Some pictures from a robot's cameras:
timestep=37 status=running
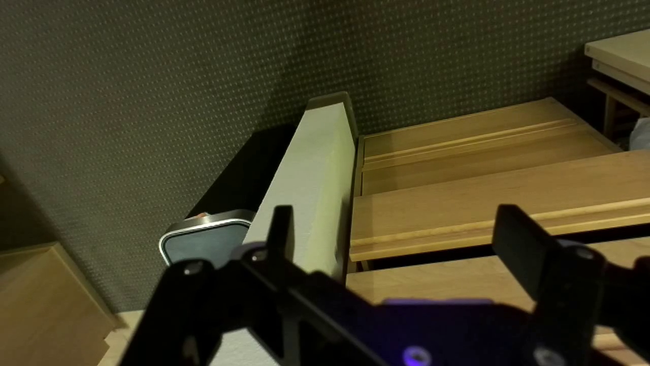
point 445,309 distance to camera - 10 centimeters.
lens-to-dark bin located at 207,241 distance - 84 centimeters.
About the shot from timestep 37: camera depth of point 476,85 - 127 centimeters.
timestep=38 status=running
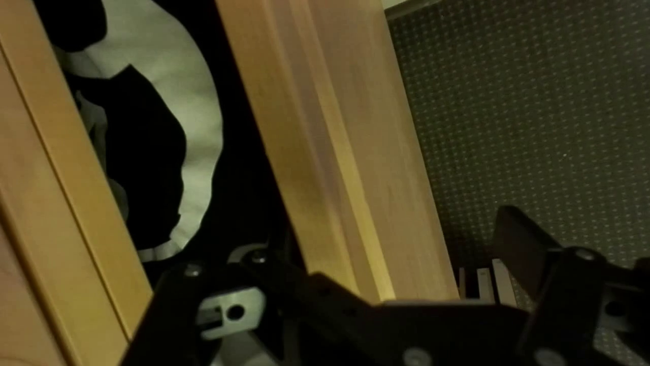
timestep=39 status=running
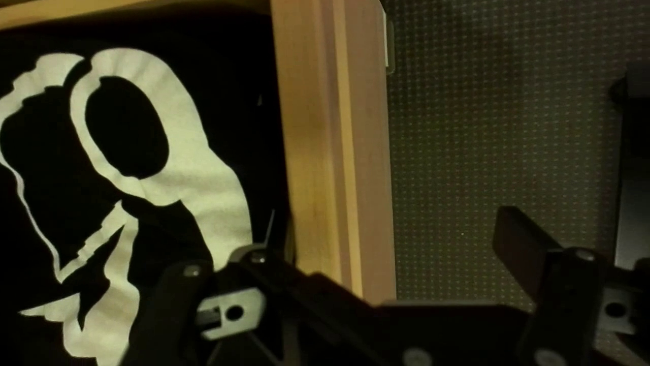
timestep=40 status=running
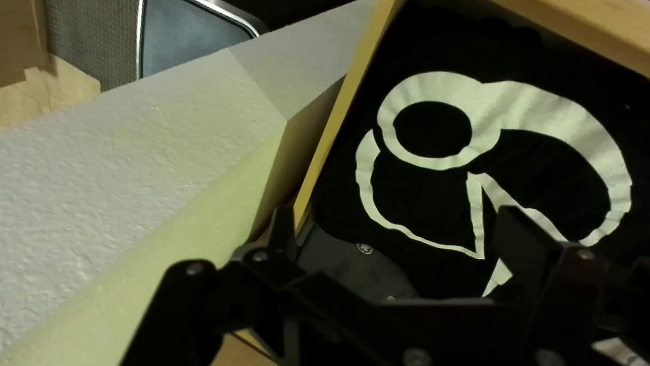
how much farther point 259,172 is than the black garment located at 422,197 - 5 centimeters.
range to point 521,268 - 14 centimeters.
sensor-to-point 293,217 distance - 15 centimeters.
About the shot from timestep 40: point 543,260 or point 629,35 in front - Point 543,260.
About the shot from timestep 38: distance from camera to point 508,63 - 99 centimeters.
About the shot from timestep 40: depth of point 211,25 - 64 centimeters.
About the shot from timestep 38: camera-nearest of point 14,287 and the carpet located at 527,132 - Point 14,287.
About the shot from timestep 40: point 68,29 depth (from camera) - 159 centimeters.
